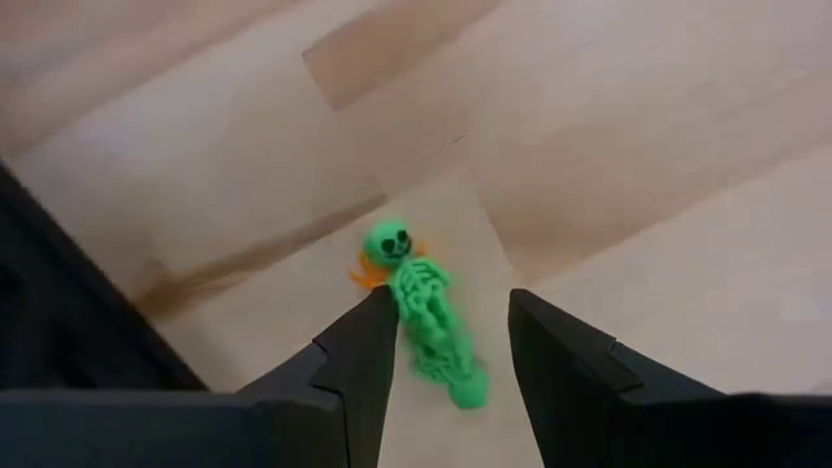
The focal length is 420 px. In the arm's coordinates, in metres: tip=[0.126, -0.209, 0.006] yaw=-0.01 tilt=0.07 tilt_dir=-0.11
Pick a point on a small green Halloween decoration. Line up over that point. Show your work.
Small green Halloween decoration: at (417, 280)
Where the gripper would land: (452, 293)
Gap right in the image ~ -0.009 m
Gap up in the image ~ 0.005 m
Image right, in the arm's axes = (cos(yaw), sin(yaw)) = (cos(-0.01), sin(-0.01)) = (1.000, -0.010)
Image up, in the arm's axes = (-sin(yaw), cos(yaw)) = (0.010, 1.000)
Move = gap right * image right + gap up * image up = -0.009 * (1.000, -0.010) + 0.005 * (0.010, 1.000) = (-0.009, 0.005) m
Goal = tip + move = (0.126, -0.209) + (-0.009, 0.005) = (0.117, -0.204) m
Distance to move = sqrt((-0.009)**2 + 0.005**2) = 0.010 m
Lined up before the move (within 0.02 m)? 0.010 < 0.02, so yes
